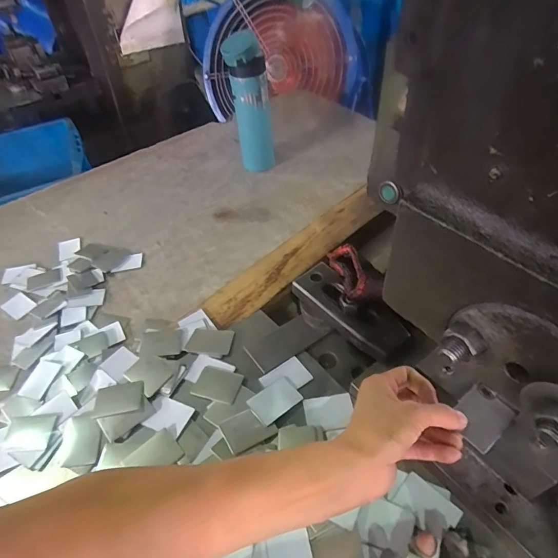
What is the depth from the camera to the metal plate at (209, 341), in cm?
46.5
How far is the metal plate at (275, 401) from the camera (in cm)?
40.3
